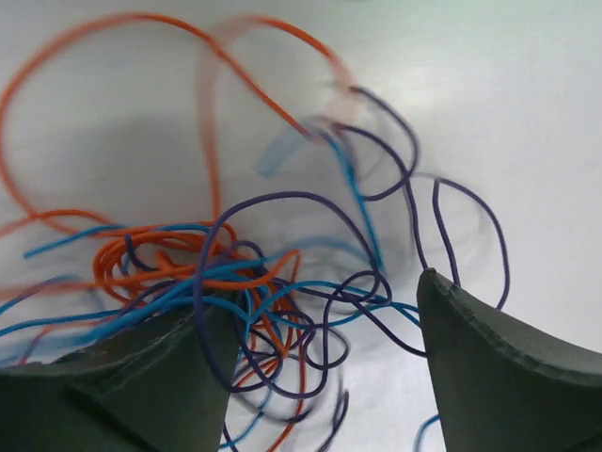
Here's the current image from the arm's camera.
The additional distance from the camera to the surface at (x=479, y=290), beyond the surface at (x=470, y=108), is 1.0 inches.
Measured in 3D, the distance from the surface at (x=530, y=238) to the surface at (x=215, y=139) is 5.1 inches.
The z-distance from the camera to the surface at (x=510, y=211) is 6.2 inches.
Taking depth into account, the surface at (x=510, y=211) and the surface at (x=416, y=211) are 1.6 inches apart.
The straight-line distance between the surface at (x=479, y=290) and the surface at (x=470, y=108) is 3.0 inches.
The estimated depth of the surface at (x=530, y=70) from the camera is 5.4 inches.
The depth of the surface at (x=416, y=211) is 6.0 inches.
